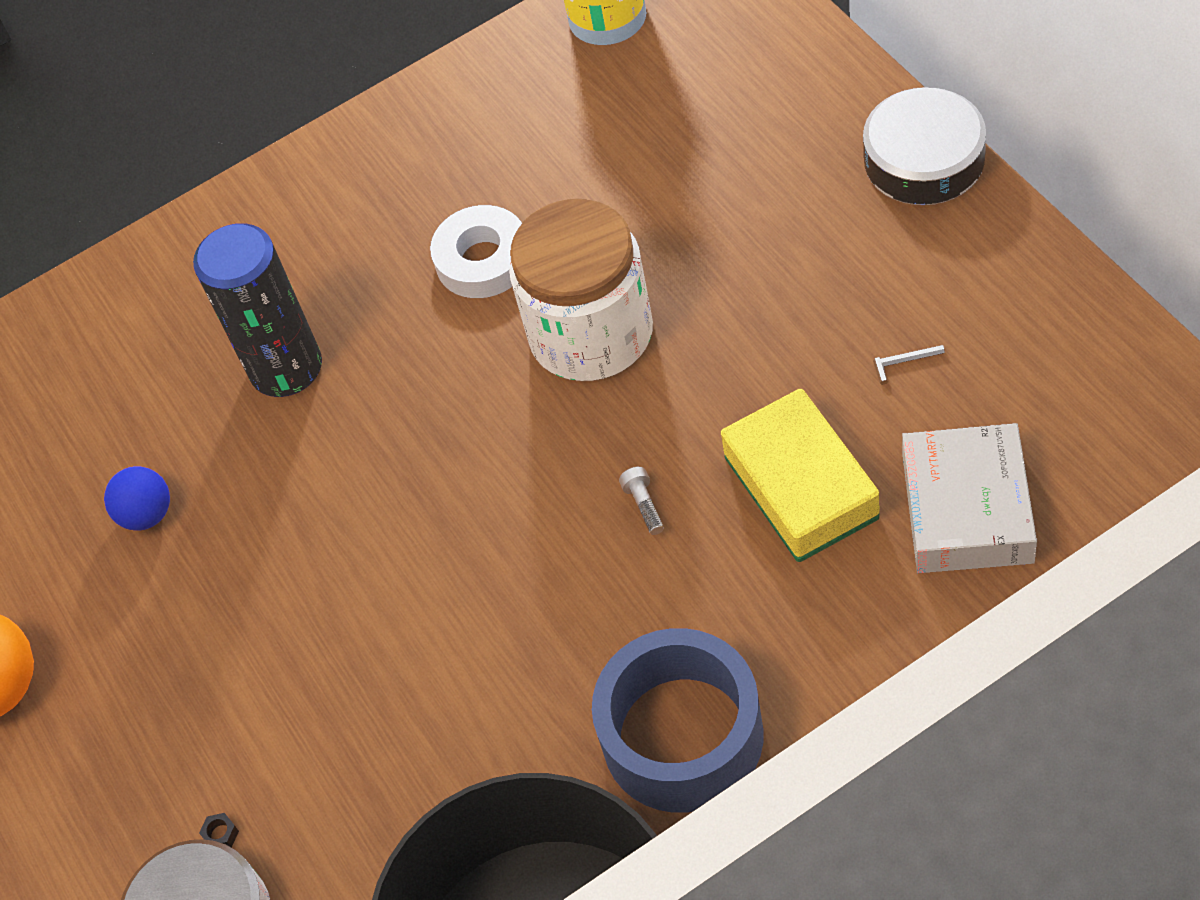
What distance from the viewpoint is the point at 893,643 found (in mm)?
1213

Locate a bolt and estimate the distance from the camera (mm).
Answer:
[637, 487], 1281 mm

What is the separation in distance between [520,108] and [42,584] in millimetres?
497

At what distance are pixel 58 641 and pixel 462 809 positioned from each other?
13.52 inches

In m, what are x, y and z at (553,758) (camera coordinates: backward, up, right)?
(-1.203, -0.188, -0.028)

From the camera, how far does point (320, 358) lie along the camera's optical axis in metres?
1.379

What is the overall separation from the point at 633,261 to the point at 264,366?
0.861 ft

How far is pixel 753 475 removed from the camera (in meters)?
1.252

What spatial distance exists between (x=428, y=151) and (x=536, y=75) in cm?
10.4

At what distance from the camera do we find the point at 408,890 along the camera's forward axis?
3.648 feet

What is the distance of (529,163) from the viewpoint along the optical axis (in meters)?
1.459

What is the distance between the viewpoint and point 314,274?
4.693 feet

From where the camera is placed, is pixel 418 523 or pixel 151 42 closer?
pixel 418 523

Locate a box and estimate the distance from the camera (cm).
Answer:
(968, 498), 122.6 cm

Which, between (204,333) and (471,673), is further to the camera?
(204,333)

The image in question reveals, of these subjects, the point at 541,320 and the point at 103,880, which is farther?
the point at 541,320

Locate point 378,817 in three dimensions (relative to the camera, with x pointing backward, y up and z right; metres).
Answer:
(-1.198, -0.223, -0.134)

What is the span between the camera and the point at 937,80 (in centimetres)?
173.6

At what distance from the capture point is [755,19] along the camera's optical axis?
1505mm
